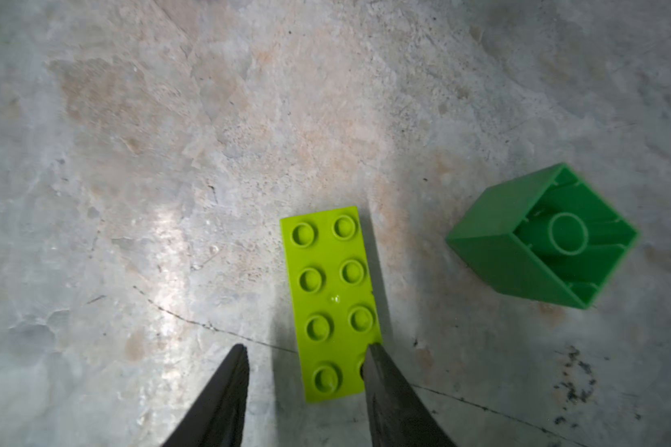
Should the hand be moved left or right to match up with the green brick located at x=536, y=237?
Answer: Right
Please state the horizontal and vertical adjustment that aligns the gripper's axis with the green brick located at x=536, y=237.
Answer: Right 81 mm and up 36 mm
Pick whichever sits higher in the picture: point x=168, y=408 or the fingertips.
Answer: The fingertips
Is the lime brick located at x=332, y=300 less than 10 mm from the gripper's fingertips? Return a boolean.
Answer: False
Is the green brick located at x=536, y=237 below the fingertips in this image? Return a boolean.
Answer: False
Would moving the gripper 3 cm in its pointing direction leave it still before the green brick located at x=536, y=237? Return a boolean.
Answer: False
